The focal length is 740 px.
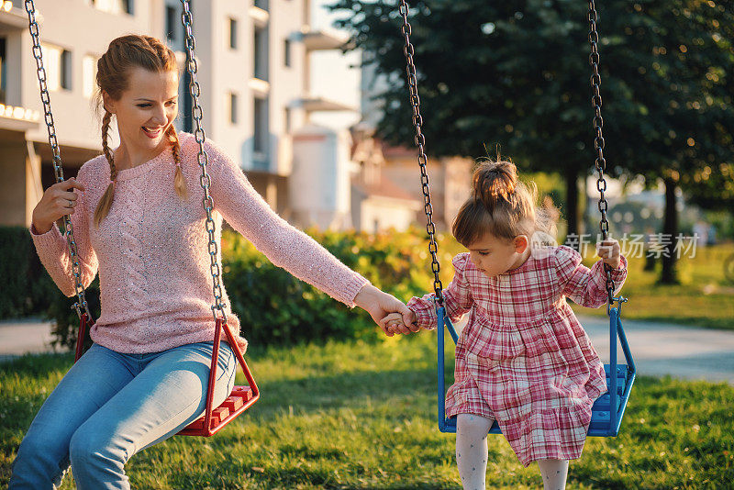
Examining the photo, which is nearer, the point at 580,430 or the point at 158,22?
the point at 580,430

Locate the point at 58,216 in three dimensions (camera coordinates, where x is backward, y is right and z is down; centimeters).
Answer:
(-266, -112, -10)

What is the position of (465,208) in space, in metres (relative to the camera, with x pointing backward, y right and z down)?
(-2.65, 0.35, -0.13)

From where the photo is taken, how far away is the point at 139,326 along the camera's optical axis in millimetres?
2516

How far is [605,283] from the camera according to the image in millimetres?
2717

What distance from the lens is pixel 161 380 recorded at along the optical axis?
231cm

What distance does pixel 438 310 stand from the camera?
2762 millimetres

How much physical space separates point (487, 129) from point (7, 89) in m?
8.24

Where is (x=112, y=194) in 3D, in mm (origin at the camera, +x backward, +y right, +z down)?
(-2635, -910, -182)

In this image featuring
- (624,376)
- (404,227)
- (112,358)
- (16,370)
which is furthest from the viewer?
(404,227)

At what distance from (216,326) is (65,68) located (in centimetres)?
1395

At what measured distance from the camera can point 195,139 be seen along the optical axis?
2590 mm

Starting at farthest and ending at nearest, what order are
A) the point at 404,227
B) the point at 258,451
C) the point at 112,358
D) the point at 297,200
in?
the point at 404,227 → the point at 297,200 → the point at 258,451 → the point at 112,358

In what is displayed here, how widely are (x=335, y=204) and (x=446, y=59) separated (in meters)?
13.8

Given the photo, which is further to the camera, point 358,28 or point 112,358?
point 358,28

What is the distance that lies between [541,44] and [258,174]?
14711mm

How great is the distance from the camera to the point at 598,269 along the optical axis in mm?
2715

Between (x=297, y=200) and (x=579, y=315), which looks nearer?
(x=579, y=315)

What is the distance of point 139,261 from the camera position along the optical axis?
254 cm

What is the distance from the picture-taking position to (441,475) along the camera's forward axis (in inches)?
143

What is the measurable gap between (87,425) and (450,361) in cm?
488

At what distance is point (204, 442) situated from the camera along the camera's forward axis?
4.14 meters

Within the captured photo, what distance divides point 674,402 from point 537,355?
2.86 m
